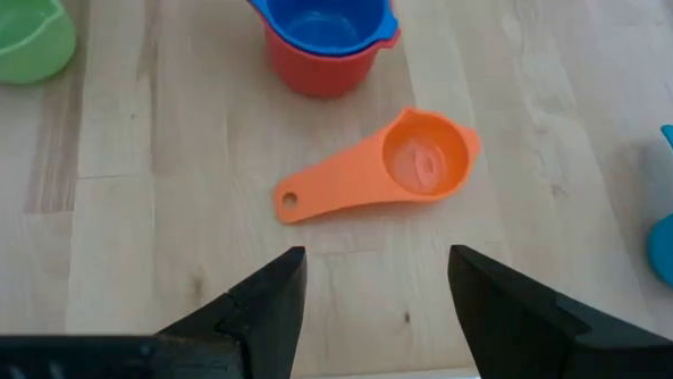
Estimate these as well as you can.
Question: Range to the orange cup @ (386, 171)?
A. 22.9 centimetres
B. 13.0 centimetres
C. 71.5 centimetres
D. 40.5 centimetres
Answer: A

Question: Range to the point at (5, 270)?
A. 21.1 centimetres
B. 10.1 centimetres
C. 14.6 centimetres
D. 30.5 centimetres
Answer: A

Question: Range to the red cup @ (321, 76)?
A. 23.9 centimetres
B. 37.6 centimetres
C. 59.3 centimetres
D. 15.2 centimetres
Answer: A

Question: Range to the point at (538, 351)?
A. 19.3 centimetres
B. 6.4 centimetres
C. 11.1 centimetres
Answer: B

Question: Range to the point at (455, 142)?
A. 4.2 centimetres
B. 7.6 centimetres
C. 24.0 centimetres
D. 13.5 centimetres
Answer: C

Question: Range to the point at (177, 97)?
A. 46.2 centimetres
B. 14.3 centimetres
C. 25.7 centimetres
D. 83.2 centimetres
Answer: C

